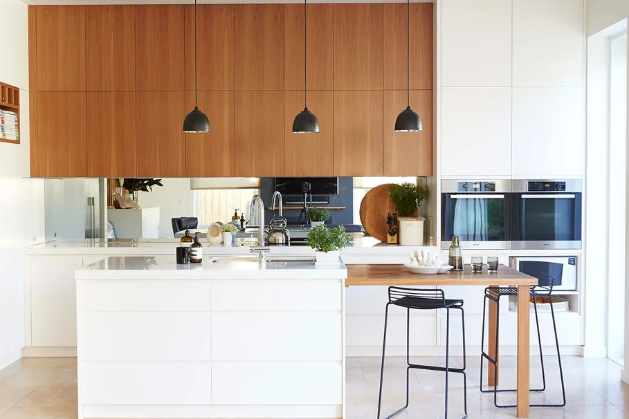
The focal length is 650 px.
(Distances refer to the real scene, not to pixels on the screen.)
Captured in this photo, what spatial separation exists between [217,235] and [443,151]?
81.9 inches

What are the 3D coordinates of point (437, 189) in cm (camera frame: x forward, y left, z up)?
(564, -106, 17)

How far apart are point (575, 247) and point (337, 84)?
8.12ft

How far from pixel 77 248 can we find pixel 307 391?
2603mm

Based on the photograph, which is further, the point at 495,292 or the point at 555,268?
the point at 555,268

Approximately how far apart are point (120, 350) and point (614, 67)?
4.54 meters

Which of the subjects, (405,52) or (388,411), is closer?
(388,411)

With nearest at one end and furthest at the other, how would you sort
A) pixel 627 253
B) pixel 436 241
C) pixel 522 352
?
pixel 522 352
pixel 627 253
pixel 436 241

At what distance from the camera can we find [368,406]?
4305mm

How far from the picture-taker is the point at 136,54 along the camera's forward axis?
18.9ft

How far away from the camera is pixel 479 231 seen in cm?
565

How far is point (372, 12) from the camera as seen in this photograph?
5759mm

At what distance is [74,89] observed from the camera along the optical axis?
226 inches

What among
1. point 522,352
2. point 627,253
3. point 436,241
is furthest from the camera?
point 436,241

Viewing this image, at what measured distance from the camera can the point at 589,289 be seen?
18.4 ft

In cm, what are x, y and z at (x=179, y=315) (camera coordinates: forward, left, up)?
(398, 83, -65)

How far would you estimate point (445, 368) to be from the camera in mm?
3870

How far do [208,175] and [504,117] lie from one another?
2.62 m

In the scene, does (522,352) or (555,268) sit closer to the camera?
(522,352)

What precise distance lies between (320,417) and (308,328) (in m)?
0.58

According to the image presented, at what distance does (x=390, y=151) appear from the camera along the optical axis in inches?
228

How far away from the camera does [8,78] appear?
208 inches

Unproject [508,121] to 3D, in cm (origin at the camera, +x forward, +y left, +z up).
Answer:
(560, -165, 75)
